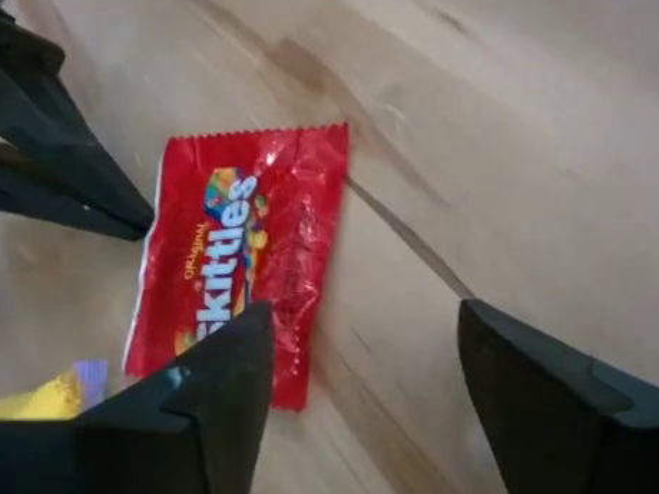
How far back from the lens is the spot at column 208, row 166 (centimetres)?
16.2
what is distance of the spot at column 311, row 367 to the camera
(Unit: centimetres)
12.9
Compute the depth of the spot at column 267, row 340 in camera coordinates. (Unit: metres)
0.091
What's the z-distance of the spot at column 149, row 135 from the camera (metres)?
0.189
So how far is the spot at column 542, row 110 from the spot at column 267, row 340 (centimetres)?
9.0
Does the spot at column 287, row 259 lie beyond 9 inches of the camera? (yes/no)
no
